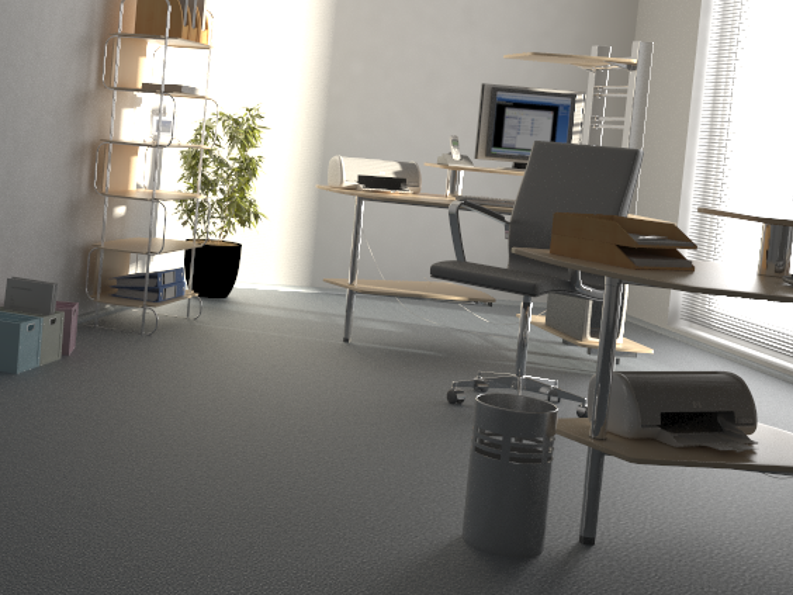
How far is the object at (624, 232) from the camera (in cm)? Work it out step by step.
Edges: (552, 226), (687, 235)
Physical size ≈ 36.6 cm
Size in pixels = √((687 − 552)² + (235 − 226)²) = 135 px
Focal length ≈ 1250 px
Distance from the camera = focal length × physical size / size in pixels = 1250 × 36.6 / 135 = 338.9 cm
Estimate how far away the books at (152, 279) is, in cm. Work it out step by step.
Edges: (116, 283), (184, 276)
Physical size ≈ 33.6 cm
Size in pixels = √((184 − 116)² + (283 − 276)²) = 68 px
Distance from the camera = focal length × physical size / size in pixels = 1250 × 33.6 / 68 = 617.6 cm
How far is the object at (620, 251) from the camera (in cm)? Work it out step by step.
Edges: (549, 247), (692, 262)
Physical size ≈ 39.2 cm
Size in pixels = √((692 − 549)² + (262 − 247)²) = 144 px
Distance from the camera = focal length × physical size / size in pixels = 1250 × 39.2 / 144 = 340.3 cm
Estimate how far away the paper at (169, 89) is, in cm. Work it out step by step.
Edges: (140, 87), (198, 90)
Physical size ≈ 28.7 cm
Size in pixels = √((198 − 140)² + (90 − 87)²) = 58 px
Distance from the camera = focal length × physical size / size in pixels = 1250 × 28.7 / 58 = 618.5 cm
